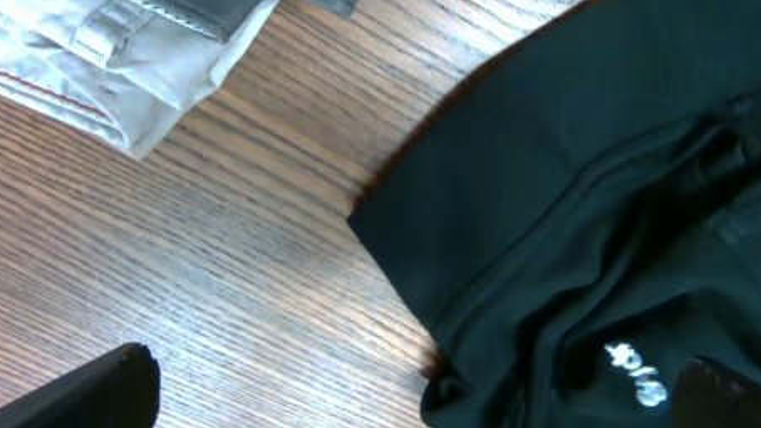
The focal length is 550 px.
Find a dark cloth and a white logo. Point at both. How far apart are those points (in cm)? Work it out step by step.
Dark cloth: pixel (654, 198), depth ≈ 21.2 cm
White logo: pixel (627, 360), depth ≈ 20.6 cm
Difference across the image ≈ 6.2 cm
Depth difference = 21.2 − 20.6 = 0.6 cm
Total distance = √(difference across the image² + depth difference²) = √(6.2² + 0.6²) = 6.2 cm
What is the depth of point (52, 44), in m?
0.162
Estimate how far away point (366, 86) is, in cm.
20.6
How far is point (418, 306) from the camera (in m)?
0.216
